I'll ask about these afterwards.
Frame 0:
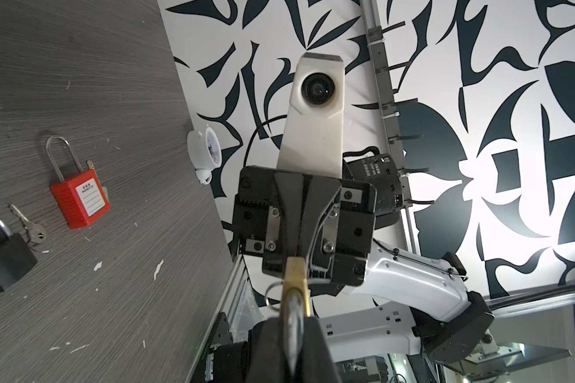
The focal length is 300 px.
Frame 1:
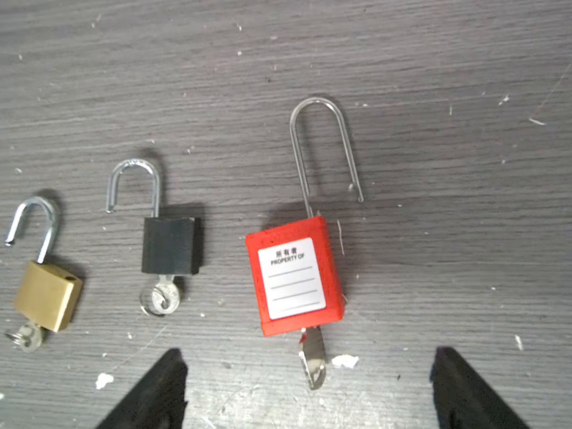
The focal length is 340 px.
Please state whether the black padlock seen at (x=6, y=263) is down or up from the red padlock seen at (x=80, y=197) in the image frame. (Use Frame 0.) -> Down
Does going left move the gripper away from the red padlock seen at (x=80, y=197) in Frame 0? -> No
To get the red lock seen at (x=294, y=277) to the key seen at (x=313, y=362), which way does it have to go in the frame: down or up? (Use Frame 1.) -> Down
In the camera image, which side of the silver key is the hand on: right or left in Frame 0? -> Right
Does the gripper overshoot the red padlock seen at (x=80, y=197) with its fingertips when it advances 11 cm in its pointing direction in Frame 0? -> No
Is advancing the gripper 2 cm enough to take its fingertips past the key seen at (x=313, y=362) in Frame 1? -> No
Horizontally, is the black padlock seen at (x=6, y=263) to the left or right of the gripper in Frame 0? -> Left
